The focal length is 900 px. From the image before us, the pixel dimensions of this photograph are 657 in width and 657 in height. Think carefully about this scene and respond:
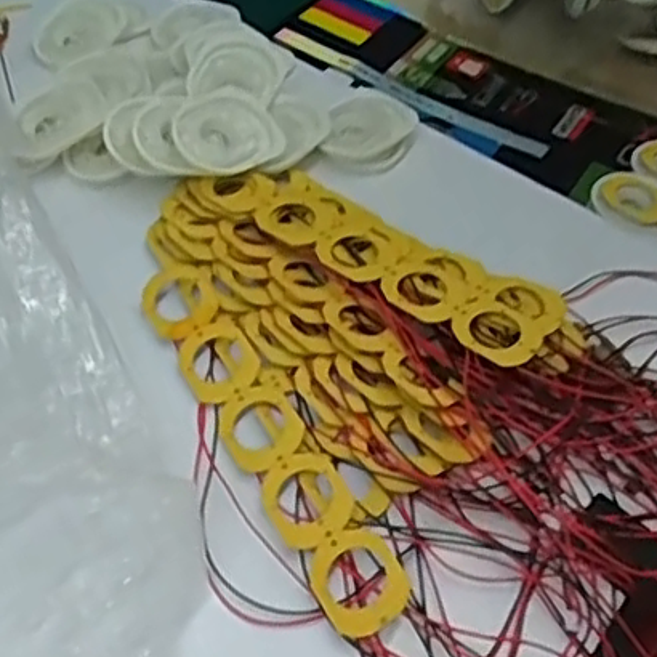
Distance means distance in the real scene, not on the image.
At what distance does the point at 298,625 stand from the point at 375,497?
6.0 centimetres

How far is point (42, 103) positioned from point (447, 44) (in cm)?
28.8

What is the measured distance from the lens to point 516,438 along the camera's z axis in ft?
1.24

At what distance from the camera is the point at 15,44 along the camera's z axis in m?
0.54

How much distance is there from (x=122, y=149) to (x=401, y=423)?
206mm

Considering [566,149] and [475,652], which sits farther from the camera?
[566,149]

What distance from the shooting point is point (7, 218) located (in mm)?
378

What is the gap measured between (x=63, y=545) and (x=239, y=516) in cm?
6.8

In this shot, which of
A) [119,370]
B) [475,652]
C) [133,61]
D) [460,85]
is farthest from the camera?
[460,85]

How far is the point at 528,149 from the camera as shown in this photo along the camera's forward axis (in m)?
0.56

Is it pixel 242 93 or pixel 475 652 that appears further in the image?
pixel 242 93

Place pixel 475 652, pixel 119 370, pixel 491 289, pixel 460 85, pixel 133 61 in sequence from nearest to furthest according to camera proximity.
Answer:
1. pixel 475 652
2. pixel 119 370
3. pixel 491 289
4. pixel 133 61
5. pixel 460 85

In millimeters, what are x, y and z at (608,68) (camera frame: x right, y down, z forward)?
(191, -178, 609)

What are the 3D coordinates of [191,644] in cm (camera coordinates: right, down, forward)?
(-4.8, 11.1, 31.9)

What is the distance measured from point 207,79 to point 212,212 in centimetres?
9.1

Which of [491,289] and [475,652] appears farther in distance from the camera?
[491,289]

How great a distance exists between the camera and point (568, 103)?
588 mm

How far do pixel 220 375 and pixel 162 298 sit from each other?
0.174 feet

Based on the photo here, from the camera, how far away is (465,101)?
58.7 centimetres

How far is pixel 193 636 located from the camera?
321 millimetres

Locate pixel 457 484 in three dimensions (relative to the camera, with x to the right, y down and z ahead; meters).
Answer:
(0.053, 0.064, 0.368)

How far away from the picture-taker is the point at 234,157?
0.46 m

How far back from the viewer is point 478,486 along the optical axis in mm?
367
